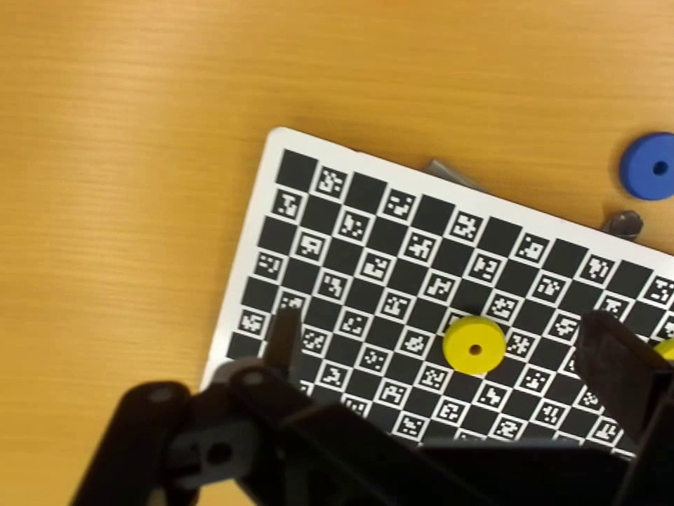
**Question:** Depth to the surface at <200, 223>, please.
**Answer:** roughly 317 mm

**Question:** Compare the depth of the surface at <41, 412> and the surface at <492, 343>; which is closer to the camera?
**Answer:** the surface at <492, 343>

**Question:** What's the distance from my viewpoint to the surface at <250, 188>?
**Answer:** roughly 310 mm

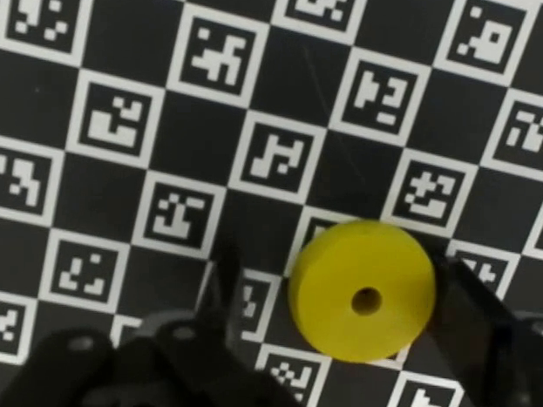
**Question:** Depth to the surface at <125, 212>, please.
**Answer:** roughly 157 mm

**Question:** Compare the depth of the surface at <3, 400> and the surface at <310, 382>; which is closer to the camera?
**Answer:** the surface at <3, 400>

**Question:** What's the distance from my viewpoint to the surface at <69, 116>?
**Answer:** roughly 148 mm

